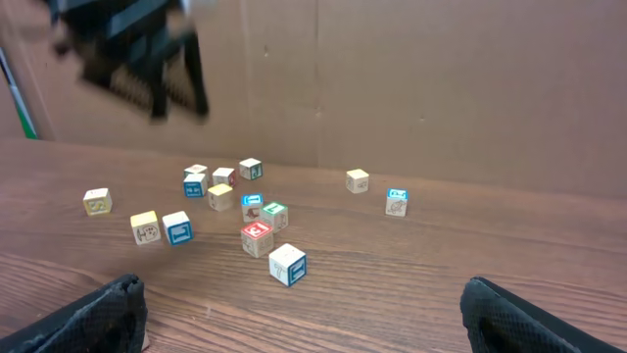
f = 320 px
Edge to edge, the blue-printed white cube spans 2 in.
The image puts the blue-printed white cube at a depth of 13 in.
